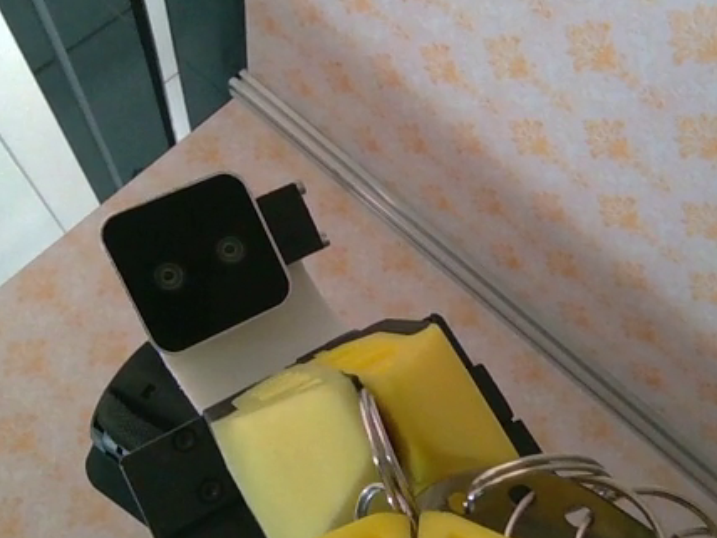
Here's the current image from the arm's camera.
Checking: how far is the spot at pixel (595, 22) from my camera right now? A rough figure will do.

It's about 21in away.

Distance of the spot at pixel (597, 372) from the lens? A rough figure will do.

The depth is 35in.

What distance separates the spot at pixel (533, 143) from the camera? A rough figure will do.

I'd say 27in.

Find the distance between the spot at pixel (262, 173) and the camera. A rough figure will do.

38in or so.

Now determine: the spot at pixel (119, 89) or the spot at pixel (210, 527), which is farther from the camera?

The spot at pixel (119, 89), by depth.

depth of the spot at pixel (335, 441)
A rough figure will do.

About 4in from the camera.

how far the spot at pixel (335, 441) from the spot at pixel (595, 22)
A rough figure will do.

The distance is about 20in.

